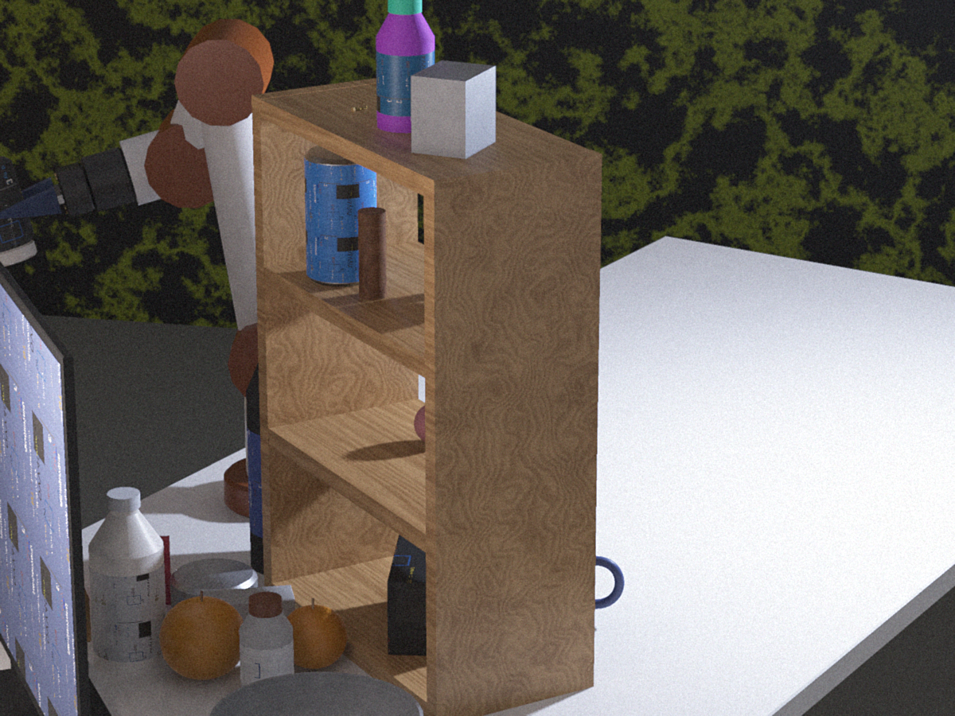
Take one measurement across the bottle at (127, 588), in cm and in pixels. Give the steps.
Physical span ≈ 17.8 cm
Edge pixels: (123, 487), (131, 676)
Span in the image = √((131 - 123)² + (676 - 487)²) = 189 px
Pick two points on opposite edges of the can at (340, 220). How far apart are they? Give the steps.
Physical span ≈ 12.3 cm
Edge pixels: (340, 156), (340, 286)
Span in the image = 286 - 156 = 130 px
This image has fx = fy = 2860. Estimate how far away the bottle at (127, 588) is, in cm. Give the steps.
Distance from the camera = focal length × physical span / span in the image = 2860 × 17.8 / 189 = 269.4 cm
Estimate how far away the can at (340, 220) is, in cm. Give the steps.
Distance from the camera = focal length × physical span / span in the image = 2860 × 12.3 / 130 = 270.6 cm
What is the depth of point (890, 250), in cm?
591.1
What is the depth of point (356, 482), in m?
2.623
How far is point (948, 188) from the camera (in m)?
5.845
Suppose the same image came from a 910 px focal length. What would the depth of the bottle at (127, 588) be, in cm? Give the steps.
Distance from the camera = focal length × physical span / span in the image = 910 × 17.8 / 189 = 85.7 cm
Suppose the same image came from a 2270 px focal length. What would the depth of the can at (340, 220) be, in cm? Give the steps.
Distance from the camera = focal length × physical span / span in the image = 2270 × 12.3 / 130 = 214.8 cm
